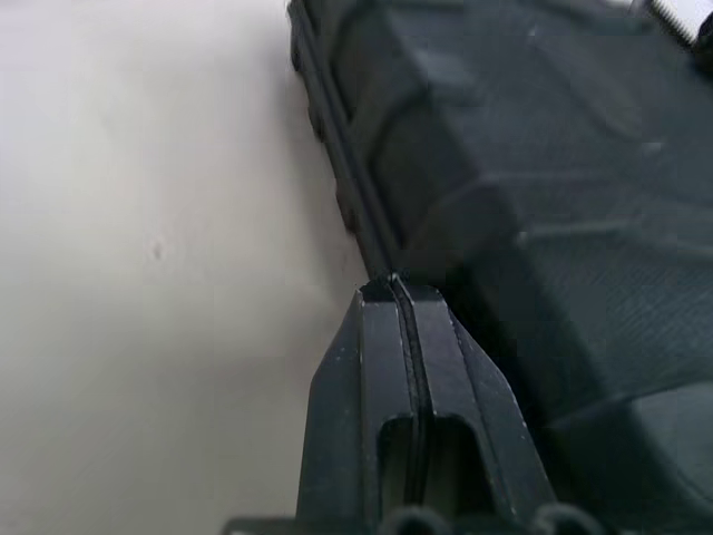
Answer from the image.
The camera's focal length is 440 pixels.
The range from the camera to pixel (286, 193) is 160 millimetres.
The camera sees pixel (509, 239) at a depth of 83 millimetres.
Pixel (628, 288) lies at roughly 83 millimetres from the camera.
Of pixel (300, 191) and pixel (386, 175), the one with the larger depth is pixel (300, 191).
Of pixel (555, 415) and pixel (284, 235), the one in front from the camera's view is pixel (555, 415).
